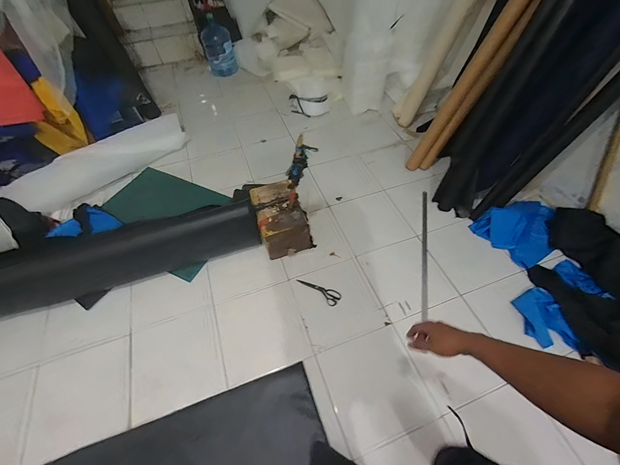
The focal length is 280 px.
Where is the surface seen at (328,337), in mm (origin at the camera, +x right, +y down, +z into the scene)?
(88, 498, 1308)

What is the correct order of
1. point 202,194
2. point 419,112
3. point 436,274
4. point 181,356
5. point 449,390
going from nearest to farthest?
point 449,390 < point 181,356 < point 436,274 < point 202,194 < point 419,112

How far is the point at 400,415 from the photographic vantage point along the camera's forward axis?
1.12 metres

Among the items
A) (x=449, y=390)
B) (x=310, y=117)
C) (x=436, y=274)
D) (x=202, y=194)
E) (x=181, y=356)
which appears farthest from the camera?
(x=310, y=117)

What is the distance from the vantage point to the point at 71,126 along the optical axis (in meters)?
1.86

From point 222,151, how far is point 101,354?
1420mm

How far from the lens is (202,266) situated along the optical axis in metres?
1.52

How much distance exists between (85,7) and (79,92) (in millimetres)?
490

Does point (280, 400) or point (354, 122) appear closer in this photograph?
point (280, 400)

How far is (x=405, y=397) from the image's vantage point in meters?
1.17

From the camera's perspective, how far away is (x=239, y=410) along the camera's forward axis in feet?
3.84

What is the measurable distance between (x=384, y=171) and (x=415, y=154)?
0.753ft

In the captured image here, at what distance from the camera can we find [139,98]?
2079 millimetres

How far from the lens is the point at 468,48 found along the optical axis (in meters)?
1.72

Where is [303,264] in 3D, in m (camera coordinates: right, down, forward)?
(-0.038, 0.177, 1.538)

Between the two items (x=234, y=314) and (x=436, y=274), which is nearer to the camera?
(x=234, y=314)

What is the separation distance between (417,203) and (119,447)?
6.289 feet

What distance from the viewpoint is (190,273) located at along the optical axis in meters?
1.50

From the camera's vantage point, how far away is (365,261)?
1.58 metres

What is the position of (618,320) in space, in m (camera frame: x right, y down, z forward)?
(1.433, 0.411, 1.279)

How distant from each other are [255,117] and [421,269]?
5.999 ft

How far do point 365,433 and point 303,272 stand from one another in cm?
75.7

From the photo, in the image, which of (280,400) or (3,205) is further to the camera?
(3,205)
